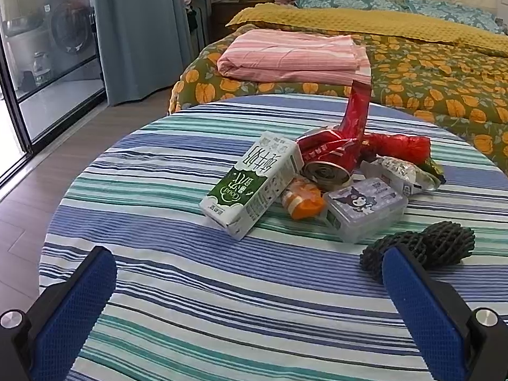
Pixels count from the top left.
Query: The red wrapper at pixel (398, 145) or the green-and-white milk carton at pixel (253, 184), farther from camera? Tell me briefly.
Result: the red wrapper
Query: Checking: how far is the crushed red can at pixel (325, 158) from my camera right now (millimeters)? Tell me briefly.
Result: Close to 357 millimeters.
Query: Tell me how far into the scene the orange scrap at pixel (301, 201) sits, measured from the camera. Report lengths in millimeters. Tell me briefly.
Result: Around 342 millimeters.
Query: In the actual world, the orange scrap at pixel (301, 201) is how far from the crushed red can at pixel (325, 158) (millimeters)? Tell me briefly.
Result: It's about 56 millimeters.
